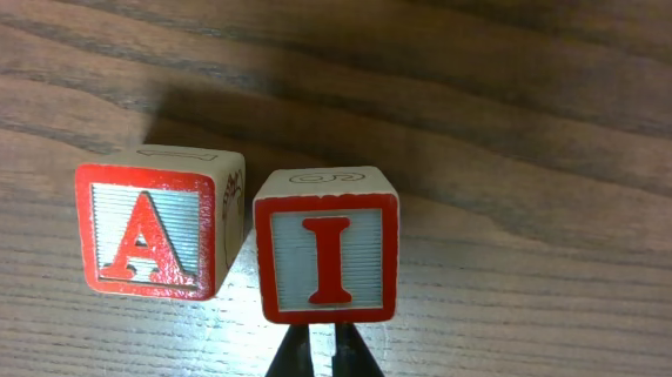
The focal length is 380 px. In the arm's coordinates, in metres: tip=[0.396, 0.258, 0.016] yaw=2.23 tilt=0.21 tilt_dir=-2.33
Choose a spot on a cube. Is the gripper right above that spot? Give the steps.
Cube: pixel (327, 209)
Going straight down, the gripper lands at: (313, 307)
Gap right in the image ≈ 0.003 m
Gap up in the image ≈ 0.038 m
Image right, in the arm's axes = (cos(yaw), sin(yaw)) = (cos(2.23), sin(2.23)) = (-0.612, 0.790)
Image up, in the arm's axes = (-sin(yaw), cos(yaw)) = (-0.790, -0.612)
Move = gap right × image right + gap up × image up = 0.003 × (-0.612, 0.790) + 0.038 × (-0.790, -0.612) = (-0.032, -0.021) m
New position = tip + move = (0.396, 0.258) + (-0.032, -0.021) = (0.364, 0.237) m
Distance to move = √((-0.032)² + (-0.021)²) = 0.038 m
Lined up (within 0.02 m)? 0.038 ≥ 0.02, so no
